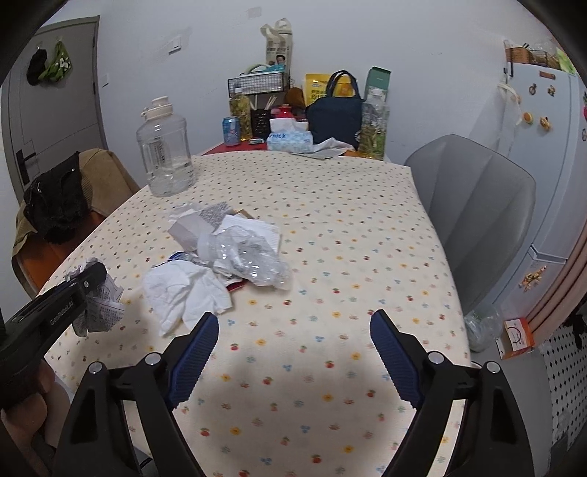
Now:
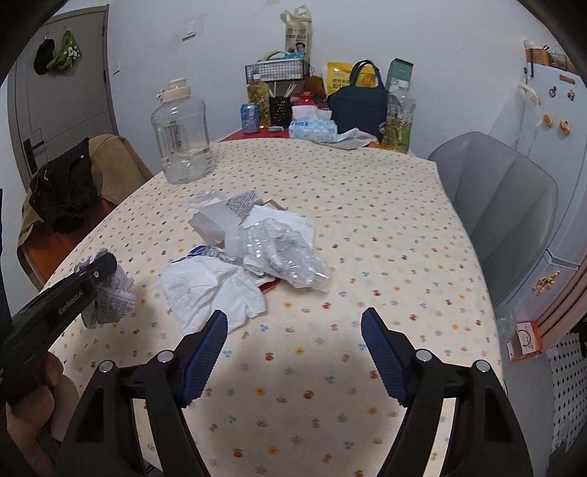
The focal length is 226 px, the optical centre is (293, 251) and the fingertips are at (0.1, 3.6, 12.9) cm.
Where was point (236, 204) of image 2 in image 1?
[208, 215]
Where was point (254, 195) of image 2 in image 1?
[226, 206]
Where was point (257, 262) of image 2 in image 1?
[224, 264]
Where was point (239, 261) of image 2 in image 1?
[210, 265]
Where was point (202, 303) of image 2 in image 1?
[177, 300]
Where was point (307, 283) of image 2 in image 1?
[265, 281]
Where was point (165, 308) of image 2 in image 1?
[147, 307]
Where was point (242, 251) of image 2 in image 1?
[212, 256]
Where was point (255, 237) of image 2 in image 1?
[221, 242]
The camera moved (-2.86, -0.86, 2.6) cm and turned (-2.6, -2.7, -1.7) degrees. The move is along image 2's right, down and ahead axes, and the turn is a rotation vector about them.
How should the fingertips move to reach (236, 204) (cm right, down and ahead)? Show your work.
Match in image 1: (208, 215)
Lens distortion: too large to triangulate
Depth: about 24.9 cm
Right of the camera: about -6.6 cm
Down from the camera: about -5.4 cm
From the fingertips = (right, down, depth) - fingertips = (-6.6, -5.4, 24.9) - (0.1, 3.6, 12.9) = (-6.7, -9.0, 12.0) cm
Between the fingers? no
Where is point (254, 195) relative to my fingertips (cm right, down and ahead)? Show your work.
Match in image 1: (226, 206)
Lens distortion: too large to triangulate
Depth: about 26.7 cm
Right of the camera: about -4.7 cm
Down from the camera: about -6.9 cm
From the fingertips = (right, down, depth) - fingertips = (-4.7, -6.9, 26.7) - (0.1, 3.6, 12.9) = (-4.8, -10.5, 13.8) cm
Between the fingers? no
